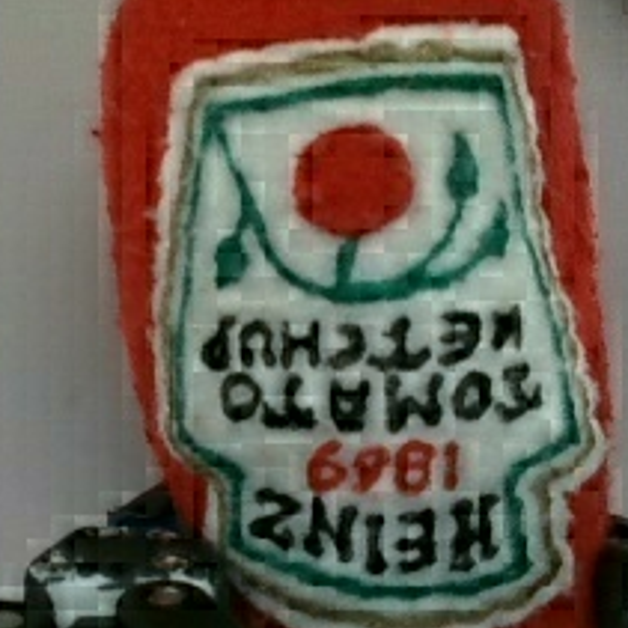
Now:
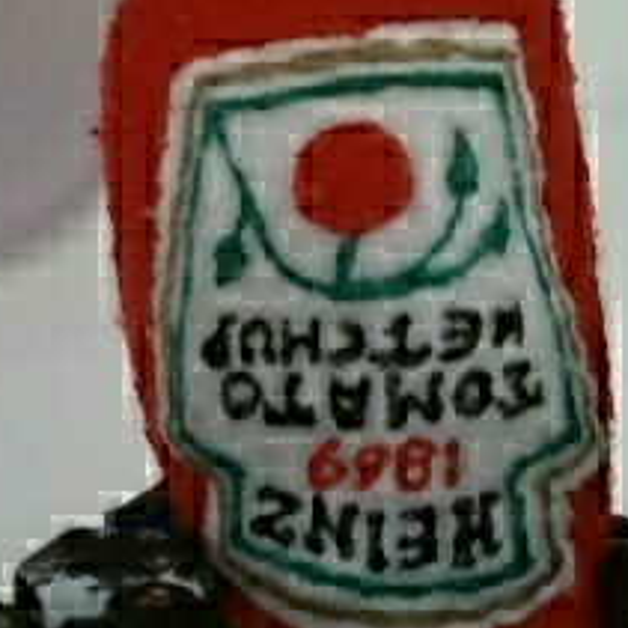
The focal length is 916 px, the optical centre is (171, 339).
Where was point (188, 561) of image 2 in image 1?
on the gripper
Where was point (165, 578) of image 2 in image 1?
on the gripper
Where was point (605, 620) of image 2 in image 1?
on the gripper
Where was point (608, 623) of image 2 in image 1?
on the gripper
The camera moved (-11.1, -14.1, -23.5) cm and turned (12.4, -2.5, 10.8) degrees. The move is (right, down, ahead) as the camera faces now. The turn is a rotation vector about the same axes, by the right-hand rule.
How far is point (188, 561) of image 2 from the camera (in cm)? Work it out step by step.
Same point in image 1: it moves with the camera, so can't triangulate
Depth by eye ≈ 12.1 cm
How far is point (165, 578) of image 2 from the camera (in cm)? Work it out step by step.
Same point in image 1: it moves with the camera, so can't triangulate
Depth by eye ≈ 11.4 cm
